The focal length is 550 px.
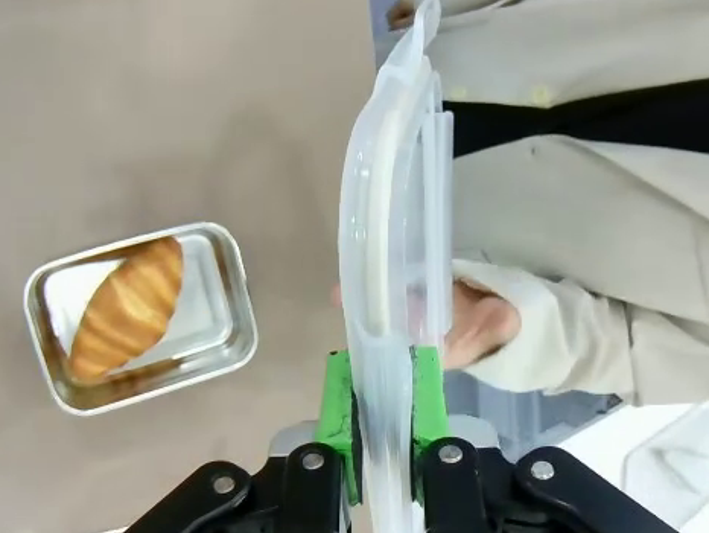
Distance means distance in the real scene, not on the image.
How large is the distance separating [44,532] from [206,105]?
0.441 m

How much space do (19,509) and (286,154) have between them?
437mm

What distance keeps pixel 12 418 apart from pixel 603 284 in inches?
22.02

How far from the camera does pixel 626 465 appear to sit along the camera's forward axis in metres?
0.805

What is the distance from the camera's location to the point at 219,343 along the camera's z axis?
510 mm

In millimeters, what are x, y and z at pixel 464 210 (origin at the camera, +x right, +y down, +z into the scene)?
(122, -62, 605)

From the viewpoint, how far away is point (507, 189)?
1.792ft

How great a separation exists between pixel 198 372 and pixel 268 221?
15.6cm

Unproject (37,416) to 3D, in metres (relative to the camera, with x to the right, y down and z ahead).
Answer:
(-0.292, 0.135, 0.437)

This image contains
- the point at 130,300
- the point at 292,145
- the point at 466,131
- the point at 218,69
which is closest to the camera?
the point at 130,300

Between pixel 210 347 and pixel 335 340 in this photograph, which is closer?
pixel 210 347

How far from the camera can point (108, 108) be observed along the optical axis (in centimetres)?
44.7

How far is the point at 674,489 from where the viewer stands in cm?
89.1

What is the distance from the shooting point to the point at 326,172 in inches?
21.37

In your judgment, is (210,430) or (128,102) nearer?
(128,102)

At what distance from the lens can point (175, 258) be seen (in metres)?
0.452

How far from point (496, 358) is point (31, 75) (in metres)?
0.474

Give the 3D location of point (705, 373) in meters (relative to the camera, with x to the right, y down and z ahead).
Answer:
(0.316, 0.098, 0.425)

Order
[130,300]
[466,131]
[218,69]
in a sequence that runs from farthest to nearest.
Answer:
[466,131], [218,69], [130,300]

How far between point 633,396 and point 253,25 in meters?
0.519

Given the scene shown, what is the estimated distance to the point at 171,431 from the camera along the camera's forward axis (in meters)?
0.494

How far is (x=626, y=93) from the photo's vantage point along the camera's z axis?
0.427 meters

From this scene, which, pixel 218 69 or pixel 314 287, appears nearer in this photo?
pixel 218 69
